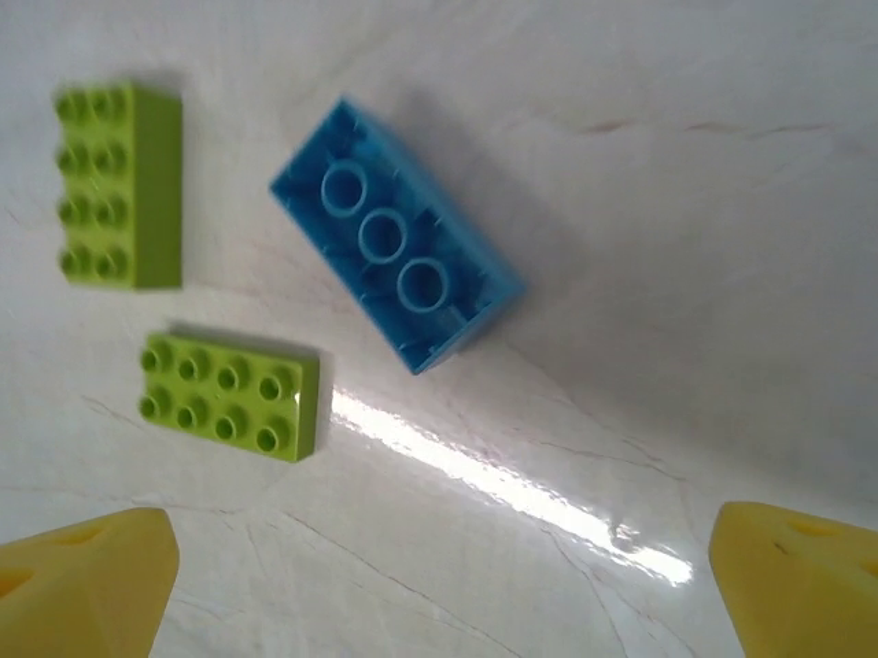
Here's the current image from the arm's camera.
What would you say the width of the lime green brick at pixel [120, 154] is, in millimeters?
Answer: 36
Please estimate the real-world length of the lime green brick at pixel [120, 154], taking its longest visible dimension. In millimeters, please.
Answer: 62
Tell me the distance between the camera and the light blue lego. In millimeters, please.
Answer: 135
